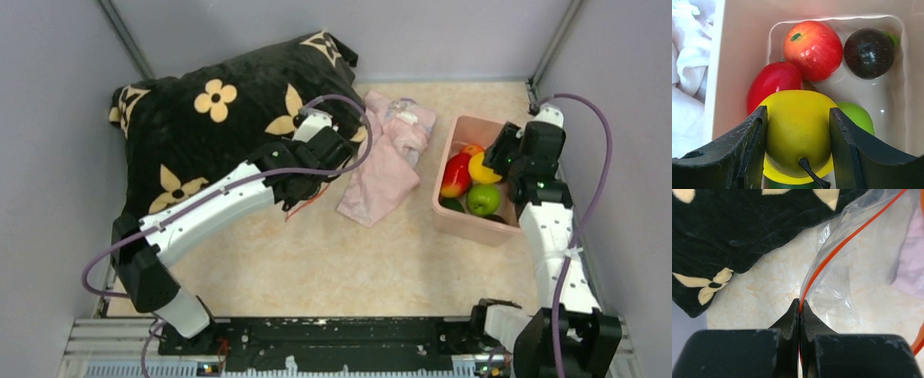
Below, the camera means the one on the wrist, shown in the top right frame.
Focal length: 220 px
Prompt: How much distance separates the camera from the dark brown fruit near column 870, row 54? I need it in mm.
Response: 262 mm.

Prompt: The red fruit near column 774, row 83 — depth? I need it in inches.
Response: 9.4 in.

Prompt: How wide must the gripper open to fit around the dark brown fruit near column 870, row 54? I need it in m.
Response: 0.061 m.

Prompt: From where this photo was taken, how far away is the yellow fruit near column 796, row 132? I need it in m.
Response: 0.128 m.

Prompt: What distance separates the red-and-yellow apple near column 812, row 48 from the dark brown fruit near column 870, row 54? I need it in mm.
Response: 67 mm.

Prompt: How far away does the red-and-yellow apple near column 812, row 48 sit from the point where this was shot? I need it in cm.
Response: 26.7 cm.

